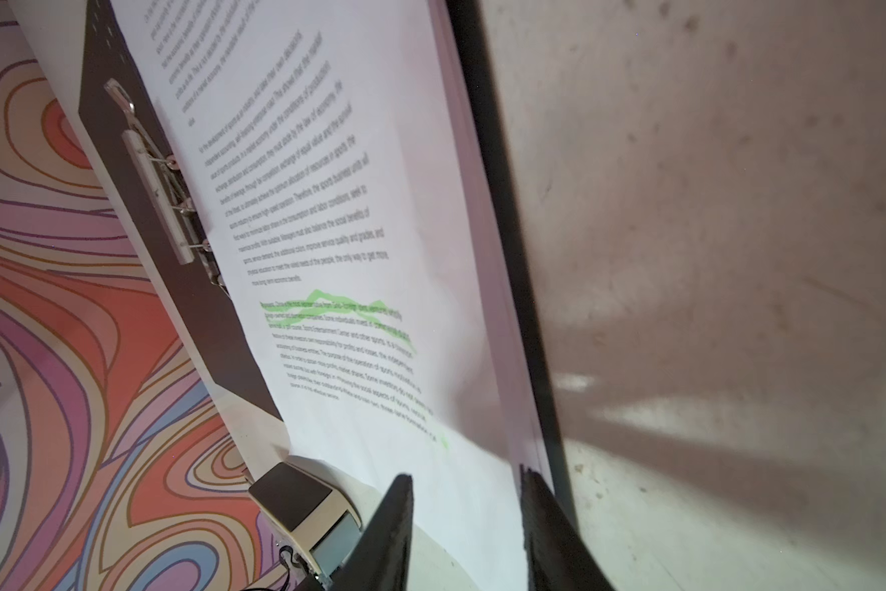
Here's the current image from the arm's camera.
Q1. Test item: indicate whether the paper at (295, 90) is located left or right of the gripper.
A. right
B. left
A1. B

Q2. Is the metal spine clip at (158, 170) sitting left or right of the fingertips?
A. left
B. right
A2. A

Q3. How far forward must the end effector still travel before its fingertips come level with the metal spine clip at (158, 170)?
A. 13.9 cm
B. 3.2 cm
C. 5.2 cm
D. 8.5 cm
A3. A

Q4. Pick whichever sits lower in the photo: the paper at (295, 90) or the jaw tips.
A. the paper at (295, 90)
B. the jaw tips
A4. B

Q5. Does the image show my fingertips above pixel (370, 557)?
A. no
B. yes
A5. B

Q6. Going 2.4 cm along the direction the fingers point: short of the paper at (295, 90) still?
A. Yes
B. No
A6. A

